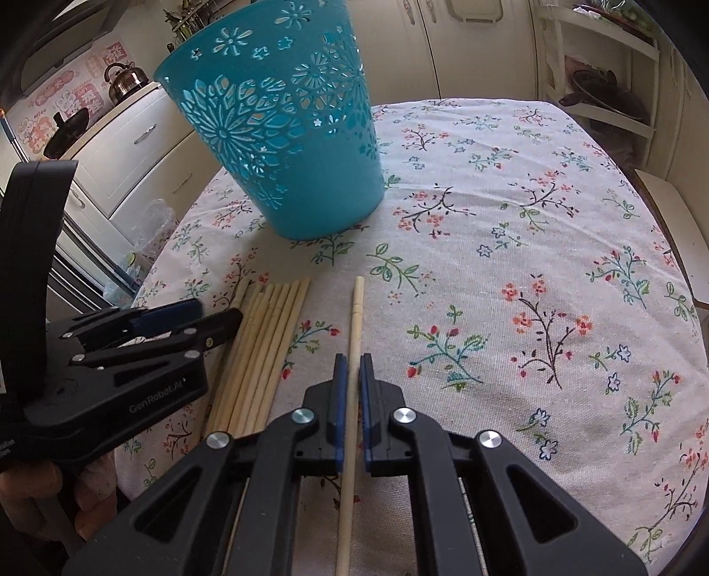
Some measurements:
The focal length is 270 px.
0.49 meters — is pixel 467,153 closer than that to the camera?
yes
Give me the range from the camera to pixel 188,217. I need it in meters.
approx. 0.289 meters
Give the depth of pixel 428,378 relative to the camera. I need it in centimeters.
approx. 11.8 centimeters
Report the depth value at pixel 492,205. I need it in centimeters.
approx. 16.3 centimeters
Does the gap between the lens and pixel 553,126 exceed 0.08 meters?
yes
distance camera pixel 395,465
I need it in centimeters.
approx. 6.6 centimeters
